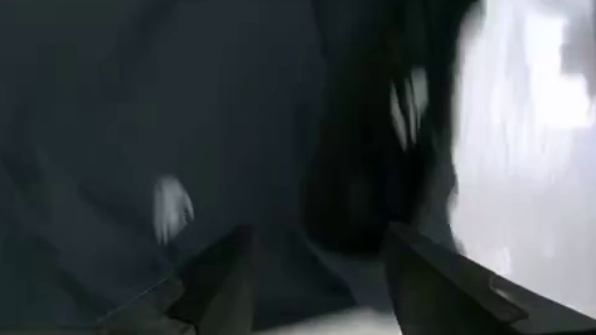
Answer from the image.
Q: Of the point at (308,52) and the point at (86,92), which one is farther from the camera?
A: The point at (308,52)
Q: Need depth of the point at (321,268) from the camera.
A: 30.0 cm
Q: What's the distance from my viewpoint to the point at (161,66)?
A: 30.4 cm
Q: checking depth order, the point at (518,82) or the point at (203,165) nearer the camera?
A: The point at (203,165)
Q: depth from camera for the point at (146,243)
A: 27.5 cm
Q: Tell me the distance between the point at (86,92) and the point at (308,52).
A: 17.1 cm
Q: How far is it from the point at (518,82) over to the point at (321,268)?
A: 26.1 cm
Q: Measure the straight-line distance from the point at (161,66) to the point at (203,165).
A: 8.3 cm
